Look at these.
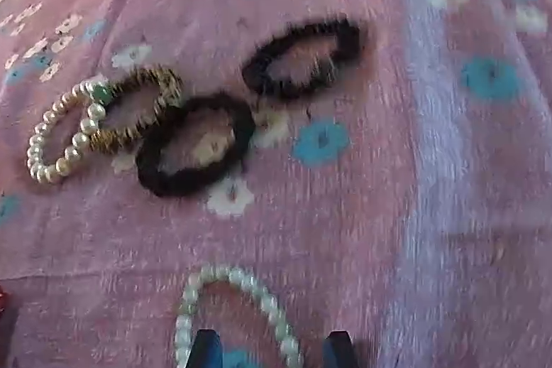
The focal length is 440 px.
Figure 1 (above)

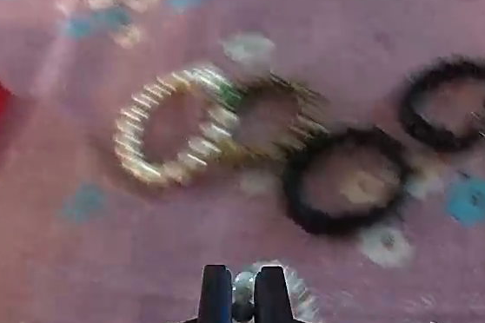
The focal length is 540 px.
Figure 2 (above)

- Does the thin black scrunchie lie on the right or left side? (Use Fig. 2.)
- right
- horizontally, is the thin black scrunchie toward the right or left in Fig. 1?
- left
